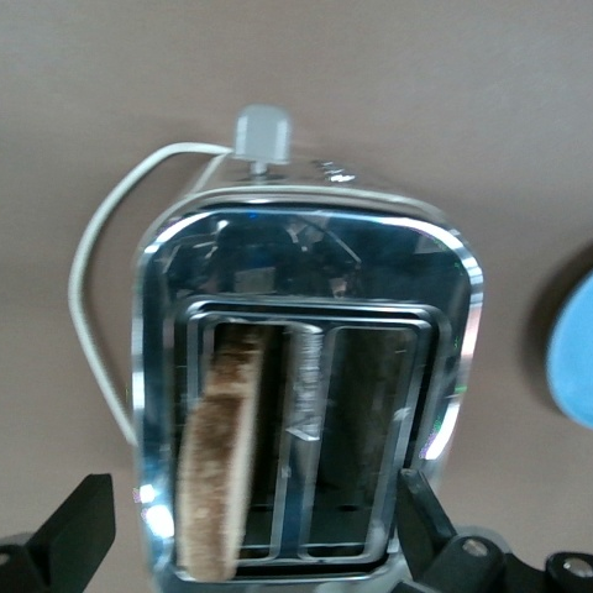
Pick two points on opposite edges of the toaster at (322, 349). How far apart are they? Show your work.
Real span ≈ 15.1 cm
Opposite edges: (132, 349), (472, 349)
Span in pixels = 472 - 132 = 340 px
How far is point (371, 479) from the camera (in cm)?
25.3
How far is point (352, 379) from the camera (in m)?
0.244
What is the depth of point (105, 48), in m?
0.316
